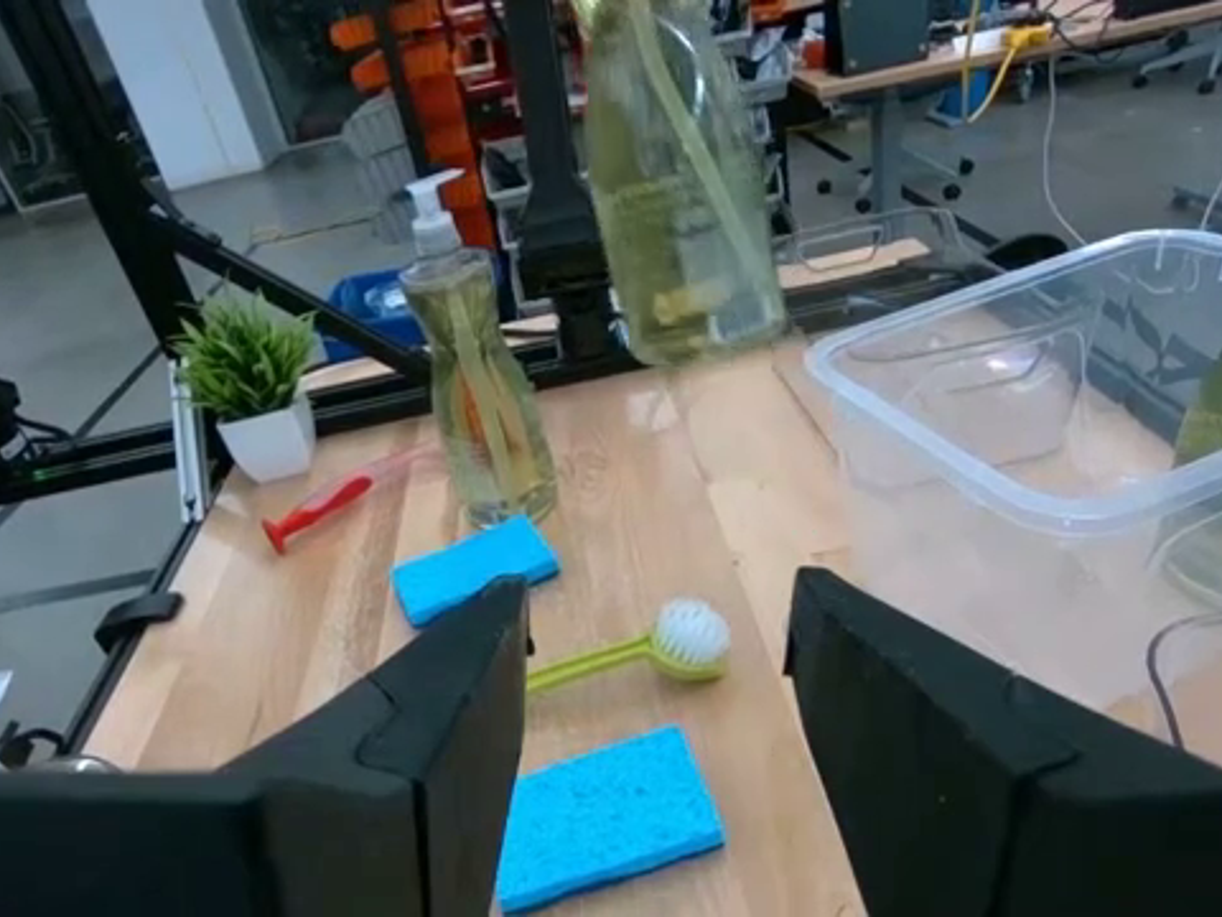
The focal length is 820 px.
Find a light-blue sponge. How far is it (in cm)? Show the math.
Pixel: (441, 576)
Edge pixels: (401, 599), (543, 542)
Apparent size = √((543 − 401)² + (599 − 542)²) = 153 px
Real size ≈ 10.1 cm
Depth = focal length × real size ÷ apparent size = 820 × 10.1 ÷ 153 = 54.1 cm
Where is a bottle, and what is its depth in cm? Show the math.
Pixel: (484, 408)
Edge pixels: (419, 181), (514, 512)
Apparent size = √((514 − 419)² + (512 − 181)²) = 344 px
Real size ≈ 23.6 cm
Depth = focal length × real size ÷ apparent size = 820 × 23.6 ÷ 344 = 56.3 cm
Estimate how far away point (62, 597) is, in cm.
224.7
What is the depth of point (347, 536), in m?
0.645
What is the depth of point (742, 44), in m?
2.092
